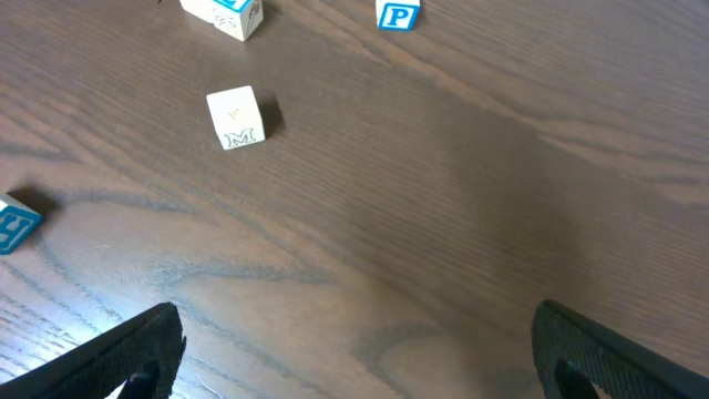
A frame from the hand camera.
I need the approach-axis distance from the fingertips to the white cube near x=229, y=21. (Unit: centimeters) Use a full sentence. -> For the fingertips to be even with the white cube near x=229, y=21, the arm must advance 23.2 cm.
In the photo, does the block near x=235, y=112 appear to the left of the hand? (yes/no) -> Yes
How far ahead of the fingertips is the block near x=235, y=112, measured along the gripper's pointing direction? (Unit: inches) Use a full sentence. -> Depth-wise, along the approach, the block near x=235, y=112 lies in front of the fingers by 6.6 in.
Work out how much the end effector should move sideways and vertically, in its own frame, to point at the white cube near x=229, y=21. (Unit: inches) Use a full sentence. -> The alignment correction needed for the white cube near x=229, y=21 in the gripper's own frame is 3.7 in to the left and 3.2 in up.
